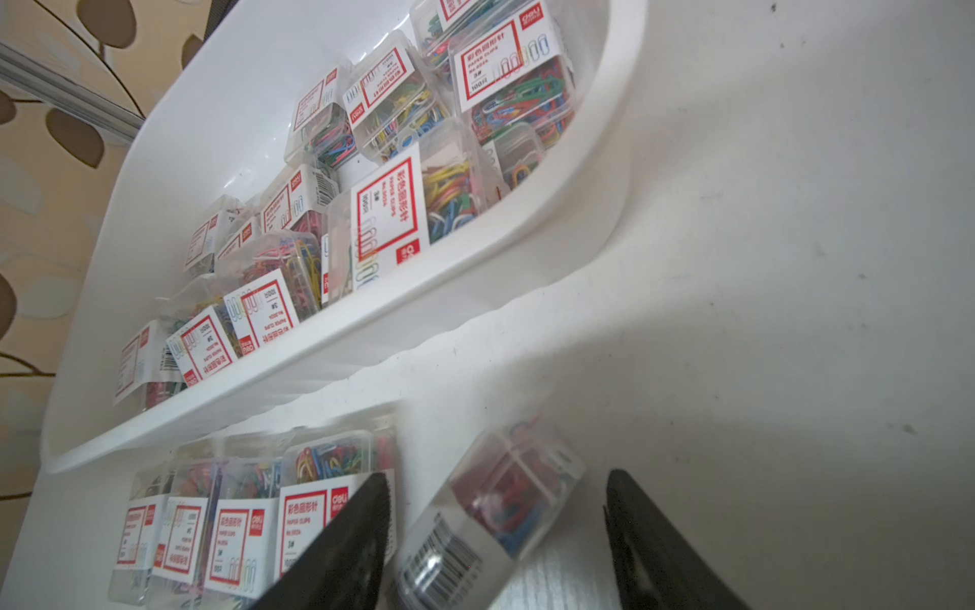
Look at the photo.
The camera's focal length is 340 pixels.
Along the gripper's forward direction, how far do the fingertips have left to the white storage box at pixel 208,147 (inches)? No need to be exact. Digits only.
10
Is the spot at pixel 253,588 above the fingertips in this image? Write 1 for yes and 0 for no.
0
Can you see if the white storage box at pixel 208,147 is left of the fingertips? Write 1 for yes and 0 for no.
1
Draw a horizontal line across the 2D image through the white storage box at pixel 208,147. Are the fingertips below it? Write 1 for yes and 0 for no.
1
